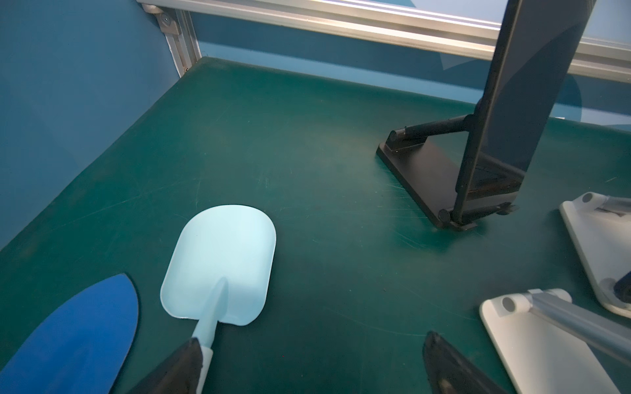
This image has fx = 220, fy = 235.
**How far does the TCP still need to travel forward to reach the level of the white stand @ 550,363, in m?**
0.024 m

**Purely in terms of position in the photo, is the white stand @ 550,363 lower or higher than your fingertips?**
Lower

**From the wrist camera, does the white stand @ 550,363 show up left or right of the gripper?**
Right

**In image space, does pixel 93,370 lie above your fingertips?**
No

